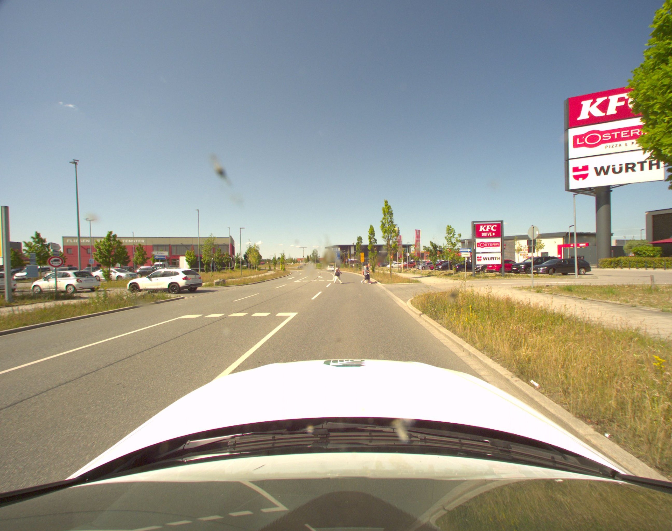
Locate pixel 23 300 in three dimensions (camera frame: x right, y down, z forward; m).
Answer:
(-16.24, 1.82, 12.87)

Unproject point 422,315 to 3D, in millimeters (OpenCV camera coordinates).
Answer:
(2239, 1405, 6884)

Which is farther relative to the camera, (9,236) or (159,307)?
(9,236)

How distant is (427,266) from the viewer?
51.1m

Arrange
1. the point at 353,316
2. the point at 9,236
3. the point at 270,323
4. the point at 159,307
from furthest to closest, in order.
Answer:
the point at 9,236 → the point at 159,307 → the point at 353,316 → the point at 270,323

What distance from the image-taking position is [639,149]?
7.59 ft

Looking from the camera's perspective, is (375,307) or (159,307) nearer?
(375,307)

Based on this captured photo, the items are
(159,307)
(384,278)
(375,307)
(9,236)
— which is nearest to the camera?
(375,307)

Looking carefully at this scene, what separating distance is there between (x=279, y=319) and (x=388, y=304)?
438 cm

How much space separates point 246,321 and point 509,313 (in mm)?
6880

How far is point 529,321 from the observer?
5614 mm

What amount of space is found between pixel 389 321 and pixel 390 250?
16.7 meters

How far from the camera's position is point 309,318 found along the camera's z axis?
282 inches

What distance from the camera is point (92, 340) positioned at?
5484 mm

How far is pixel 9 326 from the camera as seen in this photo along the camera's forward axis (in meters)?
6.97

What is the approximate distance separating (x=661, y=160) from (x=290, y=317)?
711 centimetres

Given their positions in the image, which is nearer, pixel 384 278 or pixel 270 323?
pixel 270 323

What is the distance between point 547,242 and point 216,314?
59.4 metres

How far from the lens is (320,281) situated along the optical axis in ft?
75.1

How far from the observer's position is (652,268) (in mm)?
24958

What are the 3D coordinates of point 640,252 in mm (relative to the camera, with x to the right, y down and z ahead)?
(31736, -1188, 26639)

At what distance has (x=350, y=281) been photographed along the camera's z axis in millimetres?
21532

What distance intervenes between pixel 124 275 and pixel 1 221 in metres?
19.4
